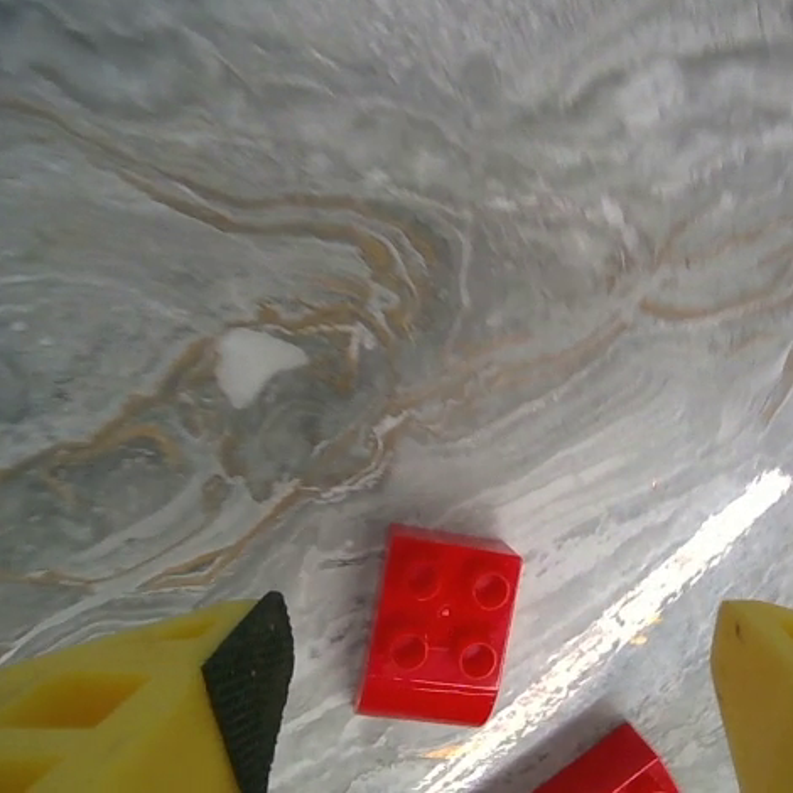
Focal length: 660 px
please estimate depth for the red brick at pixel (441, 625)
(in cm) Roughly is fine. 16 centimeters
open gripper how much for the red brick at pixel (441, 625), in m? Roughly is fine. 0.03 meters
